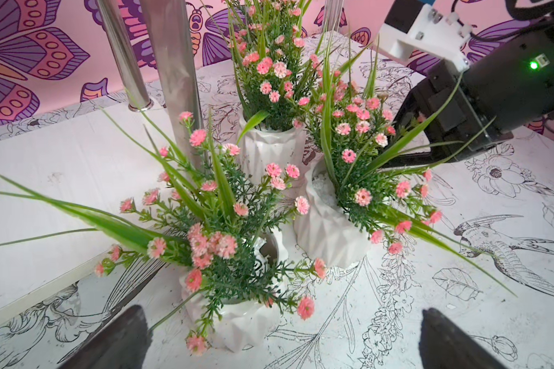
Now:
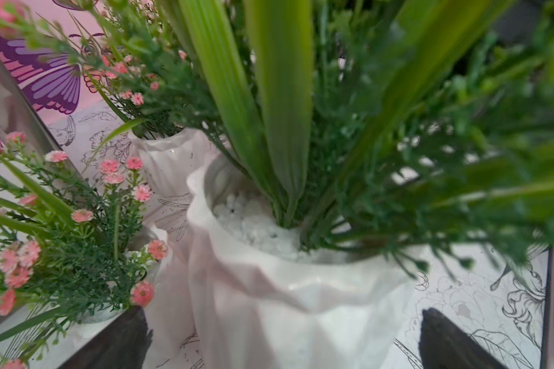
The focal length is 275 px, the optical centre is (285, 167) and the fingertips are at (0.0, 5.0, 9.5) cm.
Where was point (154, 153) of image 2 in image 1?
[261, 144]
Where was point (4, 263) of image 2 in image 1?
[197, 246]
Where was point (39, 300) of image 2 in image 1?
[209, 282]
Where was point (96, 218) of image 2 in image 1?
[249, 213]
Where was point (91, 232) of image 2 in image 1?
[239, 224]
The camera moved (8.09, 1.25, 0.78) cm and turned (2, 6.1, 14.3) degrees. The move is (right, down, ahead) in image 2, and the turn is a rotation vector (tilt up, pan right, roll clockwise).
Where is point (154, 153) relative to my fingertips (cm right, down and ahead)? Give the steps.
Same point in image 1: (261, 144)
Lens distortion: small
Without the rotation = (261, 144) rotated by (-2, -6.1, -14.3) degrees = (228, 164)
Disparity in x = 228 − 154 = 74 px
Pixels from centre = 228 − 285 = -57 px
Depth = (focal length × move right − pixels from centre × move ahead) / disparity = (275 × 8.09 − (-57) × 0.78) / 74 = (2224.75 − (-44.46)) / 74 = 2269.21 / 74 = 30.7 cm
Right of the camera ≈ -14.6 cm
Down from the camera ≈ -1.4 cm
From the fingertips = (right, down, depth) − fingertips = (-14.6, -1.4, 30.7) − (0.0, 5.0, 9.5) = (-14.6, -6.4, 21.2) cm
Between the fingers? no
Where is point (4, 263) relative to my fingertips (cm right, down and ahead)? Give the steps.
Same point in image 1: (197, 246)
Lens distortion: small
Without the rotation = (197, 246) rotated by (-2, -6.1, -14.3) degrees = (187, 284)
Disparity in x = 187 − 4 = 183 px
Pixels from centre = 187 − 285 = -98 px
Depth = (focal length × move right − pixels from centre × move ahead) / disparity = (275 × 8.09 − (-98) × 0.78) / 183 = (2224.75 − (-76.44)) / 183 = 2301.19 / 183 = 12.6 cm
Right of the camera ≈ -12.9 cm
Down from the camera ≈ 4.2 cm
From the fingertips = (right, down, depth) − fingertips = (-12.9, 4.2, 12.6) − (0.0, 5.0, 9.5) = (-12.9, -0.8, 3.1) cm
Between the fingers? no
